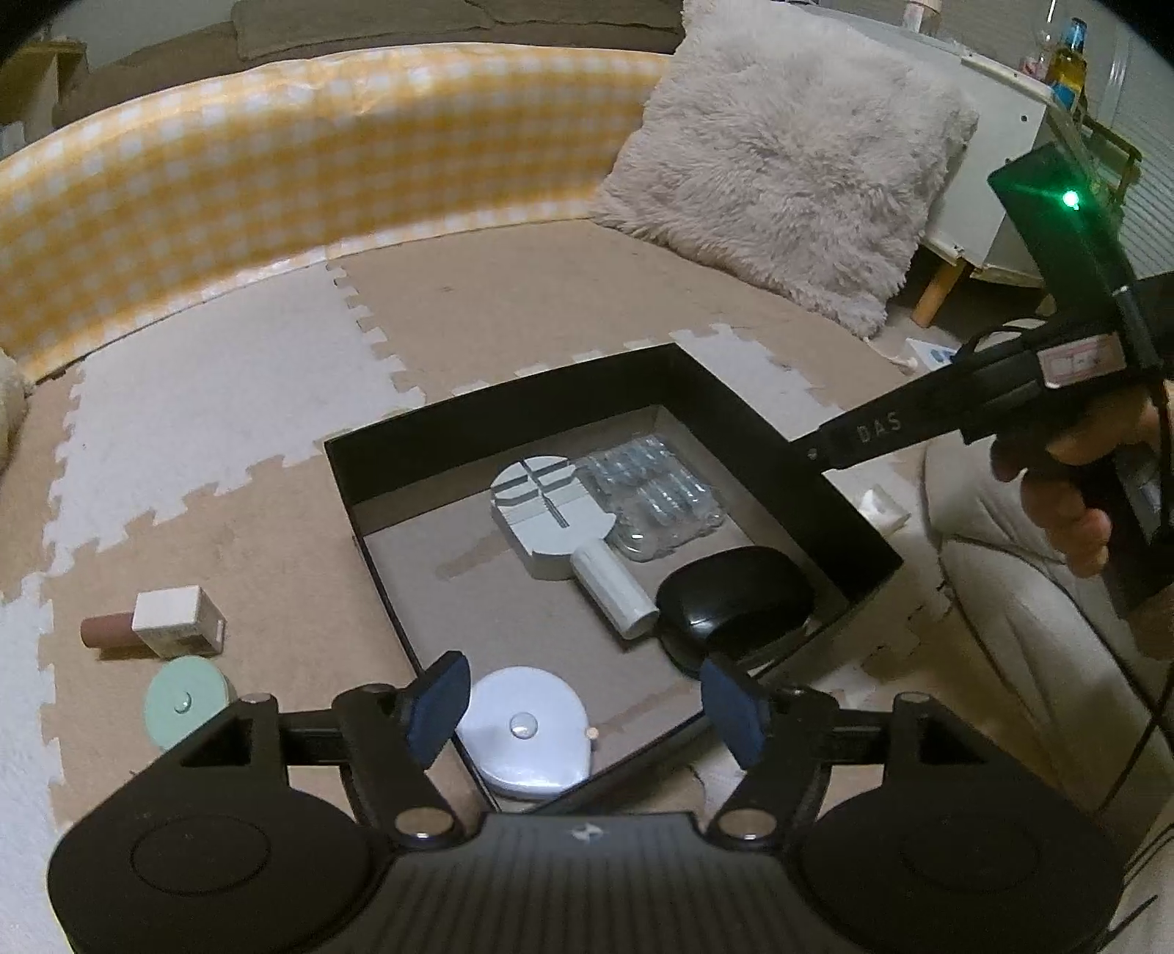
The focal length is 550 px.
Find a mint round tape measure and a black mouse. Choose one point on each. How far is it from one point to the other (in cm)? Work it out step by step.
Mint round tape measure: pixel (189, 690), depth ≈ 19.3 cm
Black mouse: pixel (731, 601), depth ≈ 23.8 cm
Offset in the image plane ≈ 24.8 cm
Depth offset = 23.8 − 19.3 = 4.5 cm
Distance = √(offset in the image plane² + depth offset²) = √(24.8² + 4.5²) = 25.2 cm
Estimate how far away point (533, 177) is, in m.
0.53
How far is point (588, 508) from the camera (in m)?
0.28
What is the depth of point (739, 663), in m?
0.24
